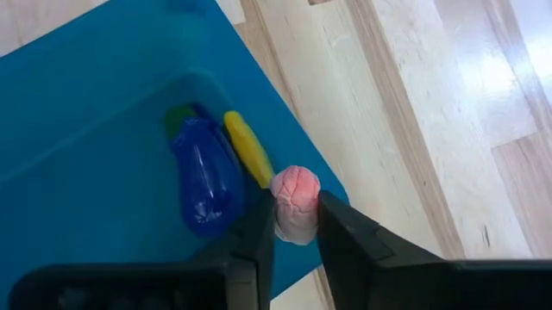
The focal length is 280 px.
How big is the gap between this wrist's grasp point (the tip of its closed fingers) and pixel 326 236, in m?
0.021

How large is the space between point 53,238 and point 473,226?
0.277 m

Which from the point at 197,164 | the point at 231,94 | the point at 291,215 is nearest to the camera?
the point at 291,215

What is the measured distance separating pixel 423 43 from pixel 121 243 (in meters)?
0.240

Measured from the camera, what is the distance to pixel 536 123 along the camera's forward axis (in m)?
0.209

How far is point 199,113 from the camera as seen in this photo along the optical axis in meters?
0.173

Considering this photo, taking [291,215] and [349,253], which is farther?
[291,215]

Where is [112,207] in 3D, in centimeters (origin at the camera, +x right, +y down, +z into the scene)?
(-9.7, 3.3, 16.8)

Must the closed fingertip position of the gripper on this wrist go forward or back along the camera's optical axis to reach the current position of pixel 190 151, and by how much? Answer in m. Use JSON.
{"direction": "forward", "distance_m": 0.041}

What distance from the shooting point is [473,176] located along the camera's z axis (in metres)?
0.200

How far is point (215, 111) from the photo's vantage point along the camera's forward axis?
17.8 centimetres

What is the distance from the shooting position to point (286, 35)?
0.605 feet

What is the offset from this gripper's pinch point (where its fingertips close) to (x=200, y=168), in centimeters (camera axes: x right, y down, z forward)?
(-4.9, -1.1, 3.9)

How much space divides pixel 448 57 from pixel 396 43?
41 mm

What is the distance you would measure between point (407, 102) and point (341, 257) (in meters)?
0.151

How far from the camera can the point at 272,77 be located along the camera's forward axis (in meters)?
0.182

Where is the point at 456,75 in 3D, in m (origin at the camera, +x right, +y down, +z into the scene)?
(0.130, -0.056, 0.199)

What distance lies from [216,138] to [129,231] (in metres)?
0.080

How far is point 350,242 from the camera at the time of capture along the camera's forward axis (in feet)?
0.230

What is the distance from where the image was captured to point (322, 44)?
0.187 m

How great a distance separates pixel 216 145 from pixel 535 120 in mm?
235

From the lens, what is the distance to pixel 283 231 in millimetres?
103

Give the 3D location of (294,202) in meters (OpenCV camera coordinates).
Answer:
(0.007, 0.017, 0.100)

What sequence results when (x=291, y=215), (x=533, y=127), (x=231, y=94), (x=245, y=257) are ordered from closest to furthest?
1. (x=245, y=257)
2. (x=291, y=215)
3. (x=231, y=94)
4. (x=533, y=127)

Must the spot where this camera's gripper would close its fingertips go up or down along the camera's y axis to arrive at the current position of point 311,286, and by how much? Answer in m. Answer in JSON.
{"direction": "down", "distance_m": 0.069}

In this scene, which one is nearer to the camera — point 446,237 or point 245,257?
point 245,257

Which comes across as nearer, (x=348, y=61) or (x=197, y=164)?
(x=197, y=164)
